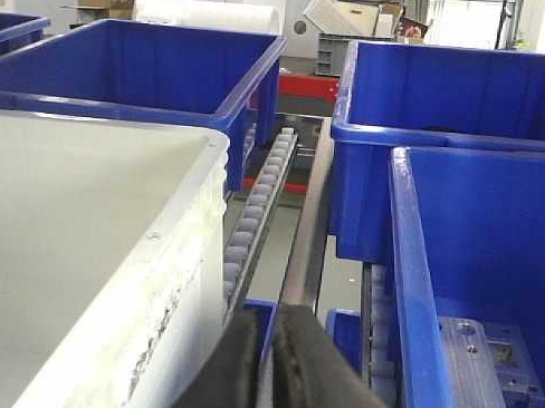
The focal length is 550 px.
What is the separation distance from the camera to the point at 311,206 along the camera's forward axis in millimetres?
745

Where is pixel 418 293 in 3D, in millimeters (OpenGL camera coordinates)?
(90, -55, -340)

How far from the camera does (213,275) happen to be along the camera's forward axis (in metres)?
0.395

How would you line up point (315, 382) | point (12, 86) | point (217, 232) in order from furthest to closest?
point (12, 86)
point (217, 232)
point (315, 382)

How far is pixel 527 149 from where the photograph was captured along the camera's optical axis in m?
0.558

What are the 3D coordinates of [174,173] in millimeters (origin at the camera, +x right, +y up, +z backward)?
(-74, 23, -413)

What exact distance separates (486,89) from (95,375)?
3.027ft

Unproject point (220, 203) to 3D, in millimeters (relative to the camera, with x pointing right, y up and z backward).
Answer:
(-37, 0, -387)

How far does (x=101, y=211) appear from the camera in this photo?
433mm

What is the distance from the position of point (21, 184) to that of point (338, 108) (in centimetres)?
36.1

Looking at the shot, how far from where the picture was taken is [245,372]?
9.3cm

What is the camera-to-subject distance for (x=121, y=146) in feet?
1.342

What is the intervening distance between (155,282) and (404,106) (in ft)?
2.715

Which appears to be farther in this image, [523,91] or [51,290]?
[523,91]

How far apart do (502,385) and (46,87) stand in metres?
0.771

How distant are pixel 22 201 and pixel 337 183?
1.144 ft

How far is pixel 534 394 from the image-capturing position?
468 mm

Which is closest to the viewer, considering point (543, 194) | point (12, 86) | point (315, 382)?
point (315, 382)

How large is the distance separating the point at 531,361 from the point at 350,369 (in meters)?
0.479

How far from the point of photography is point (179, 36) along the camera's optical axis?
1.055 metres

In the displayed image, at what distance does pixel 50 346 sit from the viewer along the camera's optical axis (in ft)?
1.620

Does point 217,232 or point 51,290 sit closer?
point 217,232
